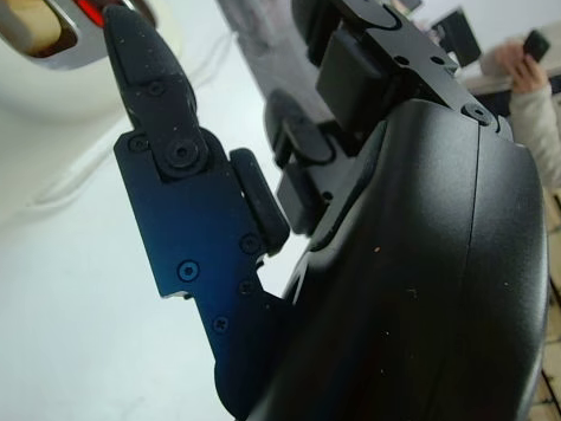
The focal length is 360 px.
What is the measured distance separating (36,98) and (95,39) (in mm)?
42

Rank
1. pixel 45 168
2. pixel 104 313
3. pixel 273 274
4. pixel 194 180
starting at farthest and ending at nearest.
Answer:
pixel 273 274, pixel 104 313, pixel 45 168, pixel 194 180

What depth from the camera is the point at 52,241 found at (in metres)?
0.259

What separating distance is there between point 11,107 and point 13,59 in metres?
0.015

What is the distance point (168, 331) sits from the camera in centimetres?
31.5

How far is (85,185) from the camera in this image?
0.289m

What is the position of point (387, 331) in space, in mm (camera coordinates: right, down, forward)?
(16, 18, 55)

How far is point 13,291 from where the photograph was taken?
0.232 m

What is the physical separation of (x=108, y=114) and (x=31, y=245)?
0.155 meters

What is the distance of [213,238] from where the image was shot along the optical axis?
7.4cm

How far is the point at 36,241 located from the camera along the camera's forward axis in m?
0.250

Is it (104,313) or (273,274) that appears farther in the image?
(273,274)

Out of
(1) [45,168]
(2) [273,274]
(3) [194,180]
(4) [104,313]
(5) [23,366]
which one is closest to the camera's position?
(3) [194,180]

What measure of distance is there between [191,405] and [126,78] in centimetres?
30.3

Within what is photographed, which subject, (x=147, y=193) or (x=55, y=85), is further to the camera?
(x=55, y=85)

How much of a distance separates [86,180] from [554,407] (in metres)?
3.090

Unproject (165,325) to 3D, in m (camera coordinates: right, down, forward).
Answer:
(-0.098, 0.097, 0.314)

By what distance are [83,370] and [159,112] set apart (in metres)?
0.242

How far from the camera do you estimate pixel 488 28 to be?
258.6cm

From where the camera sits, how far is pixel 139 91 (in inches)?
3.19

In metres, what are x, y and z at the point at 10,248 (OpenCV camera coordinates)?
(-0.174, 0.024, 0.236)

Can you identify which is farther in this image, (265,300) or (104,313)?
(104,313)

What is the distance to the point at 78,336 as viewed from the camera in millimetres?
257
